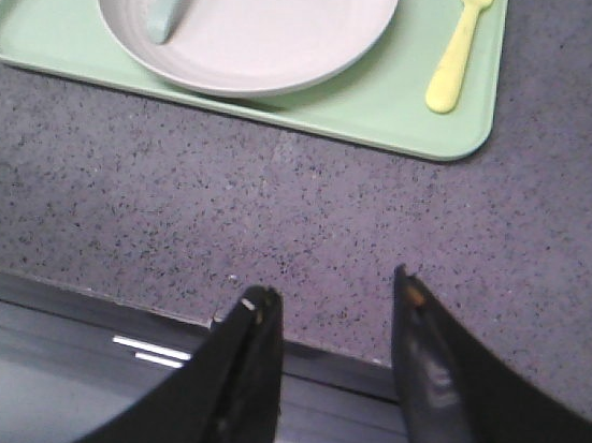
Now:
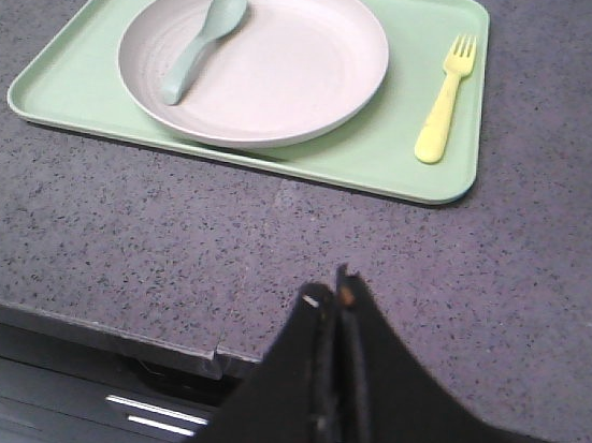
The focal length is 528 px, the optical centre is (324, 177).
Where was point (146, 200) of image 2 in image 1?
[136, 154]
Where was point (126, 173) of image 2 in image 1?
[113, 123]
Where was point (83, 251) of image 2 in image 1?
[72, 211]
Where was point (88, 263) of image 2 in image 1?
[78, 224]
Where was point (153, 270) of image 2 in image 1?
[146, 233]
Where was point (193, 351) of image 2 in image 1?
[191, 319]
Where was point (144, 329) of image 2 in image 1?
[139, 296]
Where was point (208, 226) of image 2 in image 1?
[203, 184]
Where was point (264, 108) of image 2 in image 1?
[261, 48]
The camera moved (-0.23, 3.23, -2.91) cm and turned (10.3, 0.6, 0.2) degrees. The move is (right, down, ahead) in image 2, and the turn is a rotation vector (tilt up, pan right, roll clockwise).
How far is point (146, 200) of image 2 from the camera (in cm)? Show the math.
In image 1: (136, 154)
Lens distortion: small
Corrected for the turn = (136, 154) rotated by (-10.3, -0.6, -0.2) degrees = (128, 250)
Shift in y = 250 − 200 = 50 px
Pixels from centre = 250 − 177 = 73 px
Depth = (focal length × move down − pixels from centre × move ahead) ÷ shift = (528 × 3.23 − 73 × (-2.91)) ÷ 50 = (1705.44 − (-212.43)) ÷ 50 = 1917.87 ÷ 50 = 38.4 cm
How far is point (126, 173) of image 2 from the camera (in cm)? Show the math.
In image 1: (113, 123)
Lens distortion: small
Corrected for the turn = (113, 123) rotated by (-10.3, -0.6, -0.2) degrees = (107, 219)
Shift in y = 219 − 173 = 46 px
Pixels from centre = 219 − 177 = 42 px
Depth = (focal length × move down − pixels from centre × move ahead) ÷ shift = (528 × 3.23 − 42 × (-2.91)) ÷ 46 = (1705.44 − (-122.22)) ÷ 46 = 1827.66 ÷ 46 = 39.7 cm
